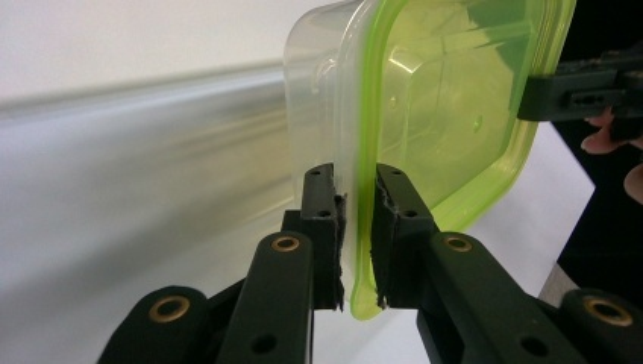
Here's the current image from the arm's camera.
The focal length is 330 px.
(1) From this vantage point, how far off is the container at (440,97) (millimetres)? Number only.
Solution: 166
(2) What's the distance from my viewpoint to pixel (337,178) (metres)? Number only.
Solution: 0.100
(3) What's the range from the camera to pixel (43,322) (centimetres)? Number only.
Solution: 12.2
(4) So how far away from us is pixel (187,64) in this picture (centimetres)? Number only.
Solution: 18.5
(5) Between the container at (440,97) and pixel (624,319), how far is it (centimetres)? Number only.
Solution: 13.0
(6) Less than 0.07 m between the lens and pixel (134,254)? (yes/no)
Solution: No
